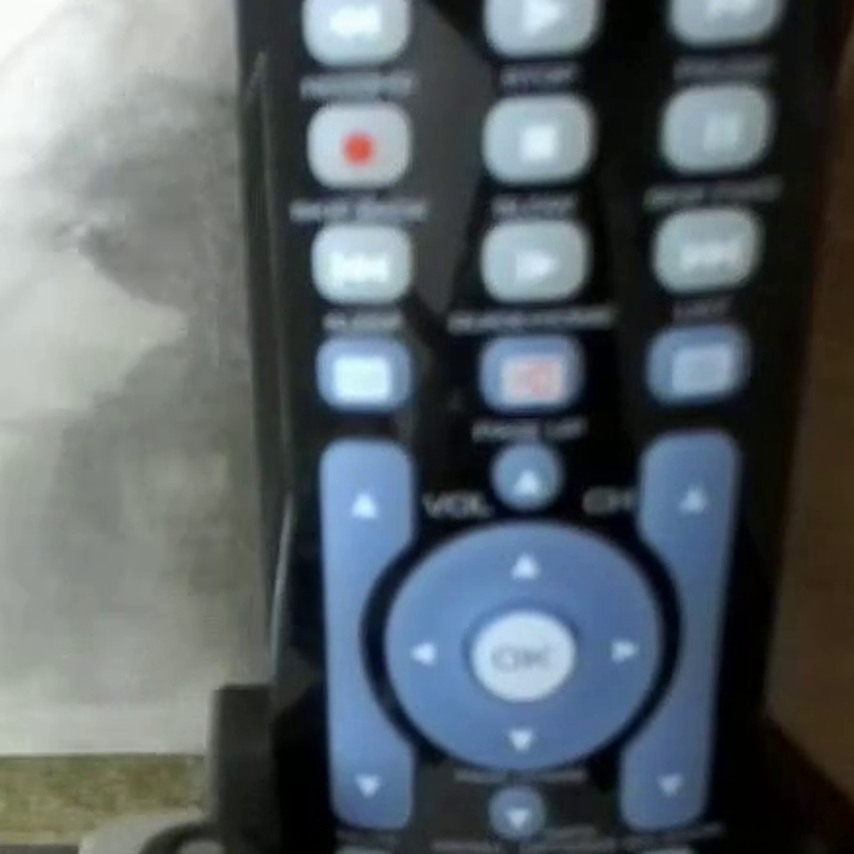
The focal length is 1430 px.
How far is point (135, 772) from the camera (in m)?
0.237
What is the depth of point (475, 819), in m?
0.141
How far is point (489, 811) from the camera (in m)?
0.140
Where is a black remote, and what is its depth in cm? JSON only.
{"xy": [536, 45], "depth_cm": 11.2}
